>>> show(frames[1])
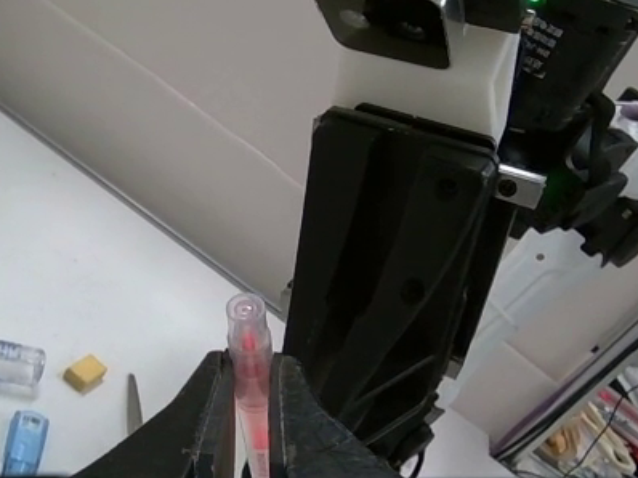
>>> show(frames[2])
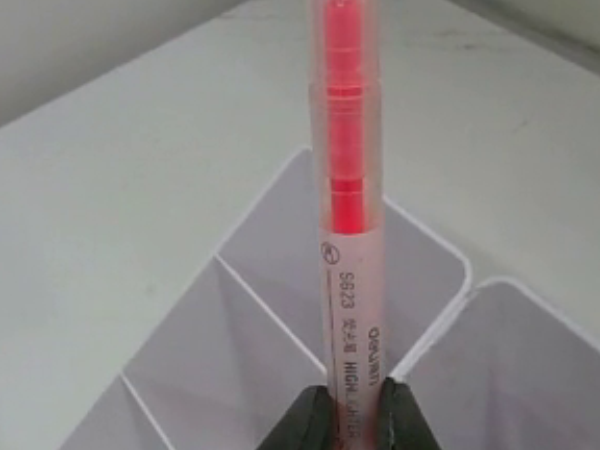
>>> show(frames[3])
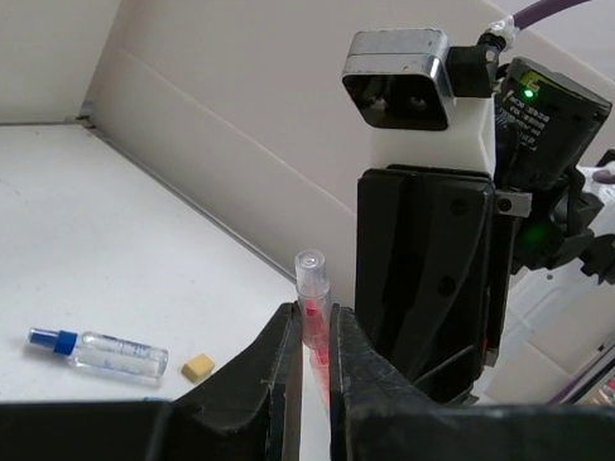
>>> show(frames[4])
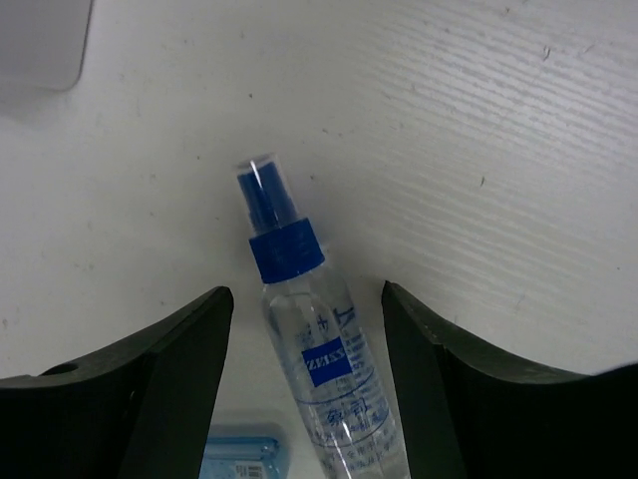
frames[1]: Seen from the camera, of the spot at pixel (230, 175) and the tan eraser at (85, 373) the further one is the spot at pixel (230, 175).
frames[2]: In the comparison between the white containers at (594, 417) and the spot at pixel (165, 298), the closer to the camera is the white containers at (594, 417).
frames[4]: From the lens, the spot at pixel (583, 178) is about 5.1 inches away.
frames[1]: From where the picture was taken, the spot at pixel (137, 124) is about 34.6 inches away.
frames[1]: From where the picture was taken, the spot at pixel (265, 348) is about 5.4 inches away.
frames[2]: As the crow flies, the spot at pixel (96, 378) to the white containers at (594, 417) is 11.3 inches.
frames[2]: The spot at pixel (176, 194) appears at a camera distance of 20.7 inches.
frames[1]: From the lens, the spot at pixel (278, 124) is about 33.3 inches away.
